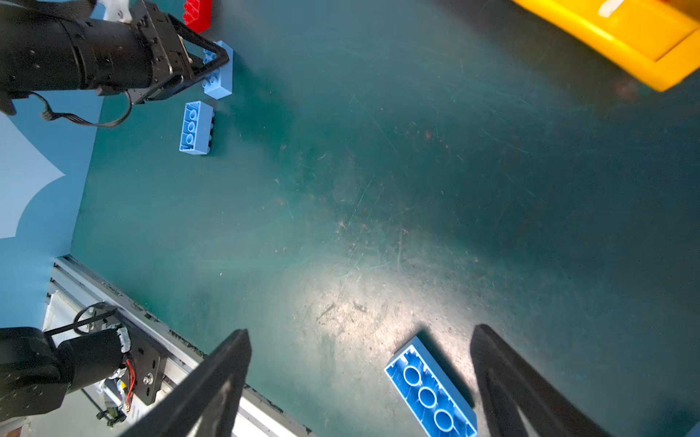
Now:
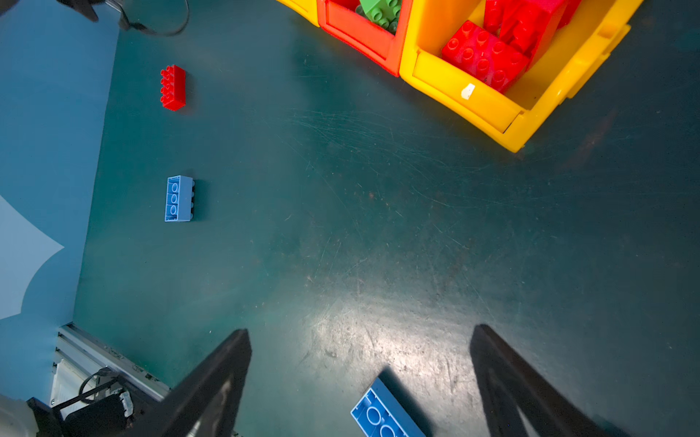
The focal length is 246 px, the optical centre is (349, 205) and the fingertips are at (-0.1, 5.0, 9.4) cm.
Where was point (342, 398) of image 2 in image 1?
[370, 355]
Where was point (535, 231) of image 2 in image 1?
[639, 186]
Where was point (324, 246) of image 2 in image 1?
[363, 190]
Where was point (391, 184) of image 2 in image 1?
[454, 124]
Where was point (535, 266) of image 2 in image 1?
[631, 227]
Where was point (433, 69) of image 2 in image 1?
out of view
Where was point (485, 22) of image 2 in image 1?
out of view
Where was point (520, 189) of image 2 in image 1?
[624, 136]
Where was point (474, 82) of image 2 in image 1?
out of view
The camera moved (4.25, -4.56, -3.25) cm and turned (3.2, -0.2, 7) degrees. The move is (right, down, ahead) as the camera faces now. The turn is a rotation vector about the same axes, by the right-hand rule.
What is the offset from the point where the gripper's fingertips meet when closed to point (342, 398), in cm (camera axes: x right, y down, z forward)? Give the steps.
Match in image 1: (370, 355)
Lens distortion: small
With the camera's turn undone = (370, 355) rotated by (-3.2, 0.2, -7) degrees = (391, 371)
Shift in x = 391 - 342 = 49 px
Pixels from centre = 391 - 349 = 42 px
Depth = (focal length * move right - pixels from centre * move ahead) / shift = (246 * 4.25 - 42 * (-3.25)) / 49 = (1045.5 - (-136.5)) / 49 = 1182 / 49 = 24.1 cm
Right of the camera ~ -0.7 cm
Down from the camera ~ 17.9 cm
Offset = (right, down, depth) - fingertips = (-0.7, 17.9, 24.1) - (-0.1, 5.0, 9.4) = (-0.6, 12.9, 14.7) cm
Is that point where the fingertips would close? no
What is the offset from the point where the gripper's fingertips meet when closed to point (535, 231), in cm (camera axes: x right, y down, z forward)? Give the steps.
Match in image 1: (639, 186)
Lens distortion: small
With the camera's turn undone = (639, 186) rotated by (-3.2, 0.2, -7) degrees = (635, 165)
Shift in x = 635 - 535 = 100 px
Pixels from centre = 635 - 349 = 286 px
Depth = (focal length * move right - pixels from centre * move ahead) / shift = (246 * 4.25 - 286 * (-3.25)) / 100 = (1045.5 - (-929.5)) / 100 = 1975 / 100 = 19.8 cm
Right of the camera = (x - centre x) * depth / focal length = (535 - 349) * 19.8 / 246 = 15.0 cm
Down from the camera = (y - centre y) * depth / focal length = (231 - 205) * 19.8 / 246 = 2.1 cm
Offset = (right, down, depth) - fingertips = (15.0, 2.1, 19.8) - (-0.1, 5.0, 9.4) = (15.1, -2.9, 10.4) cm
Is that point where the fingertips would close? no
